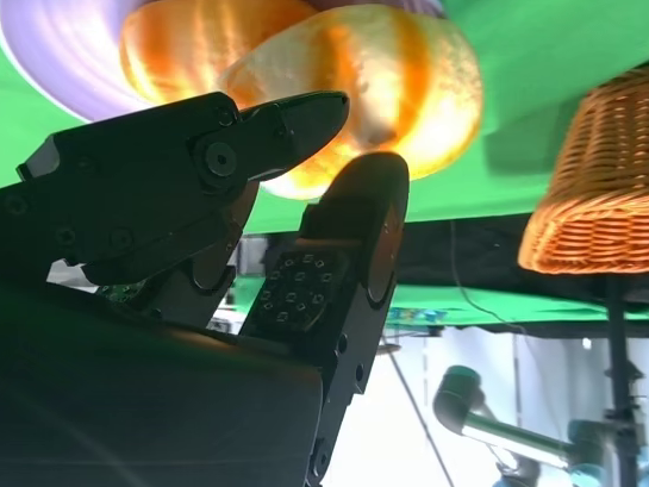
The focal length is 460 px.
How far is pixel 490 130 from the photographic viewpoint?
0.306 meters

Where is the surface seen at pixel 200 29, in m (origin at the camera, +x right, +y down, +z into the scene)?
(-0.043, -0.075, 0.162)

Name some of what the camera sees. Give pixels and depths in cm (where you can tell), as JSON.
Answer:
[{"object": "plate", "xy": [49, 36], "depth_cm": 18.6}, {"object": "bread", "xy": [406, 72]}]

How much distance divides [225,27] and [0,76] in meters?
0.162

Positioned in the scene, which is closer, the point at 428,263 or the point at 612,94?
the point at 612,94

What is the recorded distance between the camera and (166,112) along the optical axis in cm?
10.4

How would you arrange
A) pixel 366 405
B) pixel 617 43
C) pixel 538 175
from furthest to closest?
pixel 366 405, pixel 538 175, pixel 617 43

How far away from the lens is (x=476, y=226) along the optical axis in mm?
794

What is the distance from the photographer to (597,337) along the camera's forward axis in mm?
1171

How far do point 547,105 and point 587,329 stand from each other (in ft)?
3.160

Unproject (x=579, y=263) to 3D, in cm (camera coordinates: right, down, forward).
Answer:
(20.1, 1.6, 36.0)

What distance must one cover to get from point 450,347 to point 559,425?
45.7 cm

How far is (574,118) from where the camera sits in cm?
26.3

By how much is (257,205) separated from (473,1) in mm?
324

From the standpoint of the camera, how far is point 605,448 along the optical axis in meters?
1.185

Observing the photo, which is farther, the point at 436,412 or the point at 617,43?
the point at 436,412

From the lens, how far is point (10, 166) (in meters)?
0.369

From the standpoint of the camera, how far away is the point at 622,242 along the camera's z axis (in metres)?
0.348
